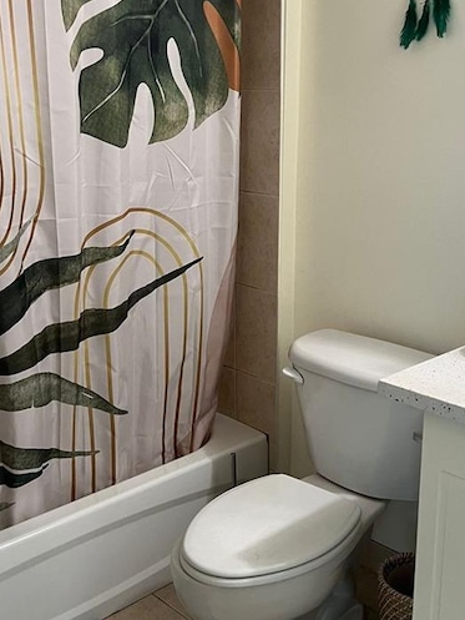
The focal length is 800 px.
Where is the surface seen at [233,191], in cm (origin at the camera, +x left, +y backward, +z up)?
(0, -220, 33)

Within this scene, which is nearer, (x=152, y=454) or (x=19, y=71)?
(x=19, y=71)

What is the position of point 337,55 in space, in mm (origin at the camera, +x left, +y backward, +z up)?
(-268, -2043, 651)

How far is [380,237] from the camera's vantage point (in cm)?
204

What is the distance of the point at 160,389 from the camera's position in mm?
2181

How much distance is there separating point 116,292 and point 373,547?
0.97 m

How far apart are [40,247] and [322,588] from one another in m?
0.99

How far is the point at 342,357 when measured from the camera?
6.33 feet

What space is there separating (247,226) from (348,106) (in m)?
0.46

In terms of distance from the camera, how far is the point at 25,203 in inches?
70.4

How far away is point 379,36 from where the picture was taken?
1.94 meters

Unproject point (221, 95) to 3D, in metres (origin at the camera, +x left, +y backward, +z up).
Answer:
(0.03, -2.09, 0.56)

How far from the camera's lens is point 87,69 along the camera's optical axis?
1.82 metres

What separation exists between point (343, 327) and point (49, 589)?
101 cm

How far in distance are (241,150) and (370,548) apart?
1163 millimetres

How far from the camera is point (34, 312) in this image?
187 cm

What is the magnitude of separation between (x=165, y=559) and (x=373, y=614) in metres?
0.58

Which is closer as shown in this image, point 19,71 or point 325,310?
point 19,71

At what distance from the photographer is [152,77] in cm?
194

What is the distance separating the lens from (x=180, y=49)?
197cm

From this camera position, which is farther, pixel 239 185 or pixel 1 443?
pixel 239 185
